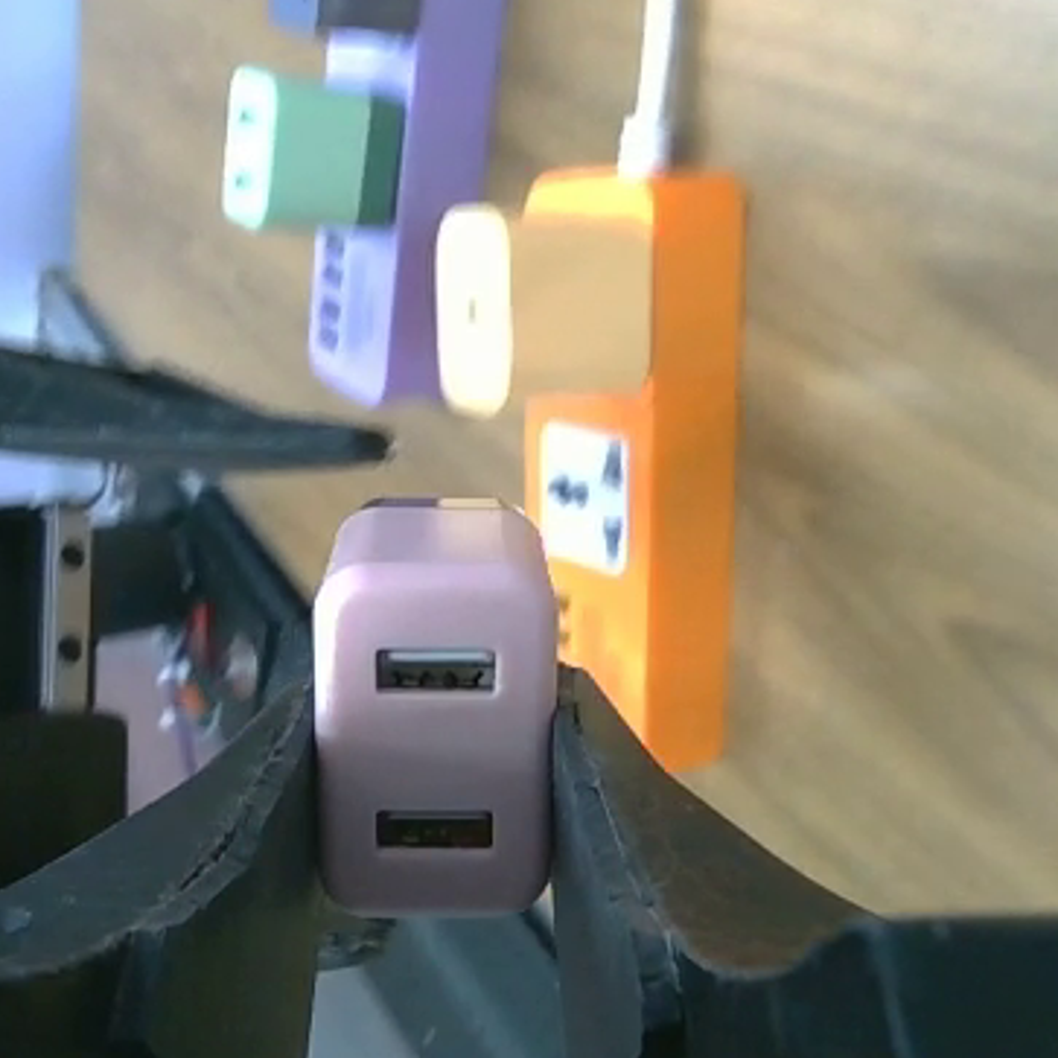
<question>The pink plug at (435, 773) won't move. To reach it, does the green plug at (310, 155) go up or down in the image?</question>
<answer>down</answer>
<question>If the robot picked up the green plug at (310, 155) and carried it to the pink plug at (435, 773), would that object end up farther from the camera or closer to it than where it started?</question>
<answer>closer</answer>
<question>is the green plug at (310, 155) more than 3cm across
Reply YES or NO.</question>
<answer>YES.</answer>
